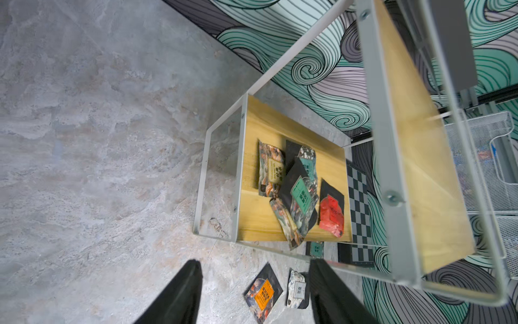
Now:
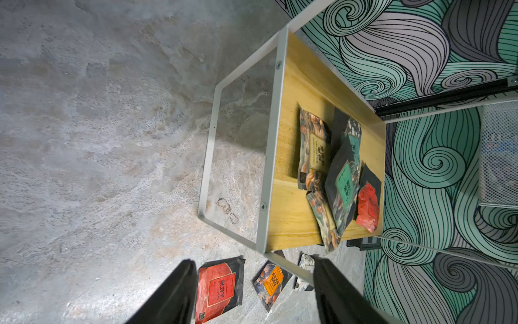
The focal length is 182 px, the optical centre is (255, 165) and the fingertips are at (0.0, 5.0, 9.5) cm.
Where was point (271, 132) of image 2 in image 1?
[239, 159]
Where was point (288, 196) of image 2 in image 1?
[253, 202]
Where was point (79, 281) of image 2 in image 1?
[99, 283]
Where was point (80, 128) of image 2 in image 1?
[108, 167]
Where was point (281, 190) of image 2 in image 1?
[248, 197]
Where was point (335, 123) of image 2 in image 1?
[288, 150]
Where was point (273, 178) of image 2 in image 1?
[240, 189]
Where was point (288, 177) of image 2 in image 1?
[252, 189]
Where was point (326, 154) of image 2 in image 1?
[283, 172]
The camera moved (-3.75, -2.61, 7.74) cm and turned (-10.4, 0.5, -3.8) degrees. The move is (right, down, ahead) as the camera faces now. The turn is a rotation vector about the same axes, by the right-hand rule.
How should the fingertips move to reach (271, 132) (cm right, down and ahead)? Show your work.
Same point in image 1: (239, 159)
Lens distortion: small
Without the rotation = (239, 159) rotated by (10.4, -0.5, 3.8) degrees = (239, 124)
Parallax in x = 239 - 271 = -32 px
Pixels from centre = 239 - 255 = -16 px
Depth = (focal length · move right - pixels from centre · move ahead) / parallax = (182 · (-3.75) - (-16) · 7.74) / (-32) = (-682.5 - (-123.84)) / (-32) = -558.66 / (-32) = 17.5 cm
Right of the camera ≈ 1.6 cm
Down from the camera ≈ -2.9 cm
From the fingertips = (right, down, depth) - fingertips = (1.6, -2.9, 17.5) - (0.0, 5.0, 9.5) = (1.6, -7.9, 8.0) cm
Between the fingers? no
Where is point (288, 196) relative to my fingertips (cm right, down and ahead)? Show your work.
Same point in image 1: (253, 202)
Lens distortion: small
Without the rotation = (253, 202) rotated by (10.4, -0.5, 3.8) degrees = (250, 168)
Parallax in x = 250 - 288 = -38 px
Pixels from centre = 250 - 255 = -5 px
Depth = (focal length · move right - pixels from centre · move ahead) / parallax = (182 · (-3.75) - (-5) · 7.74) / (-38) = (-682.5 - (-38.7)) / (-38) = -643.8 / (-38) = 16.9 cm
Right of the camera ≈ 3.0 cm
Down from the camera ≈ 2.7 cm
From the fingertips = (right, down, depth) - fingertips = (3.0, 2.7, 16.9) - (0.0, 5.0, 9.5) = (3.0, -2.3, 7.4) cm
Between the fingers? no
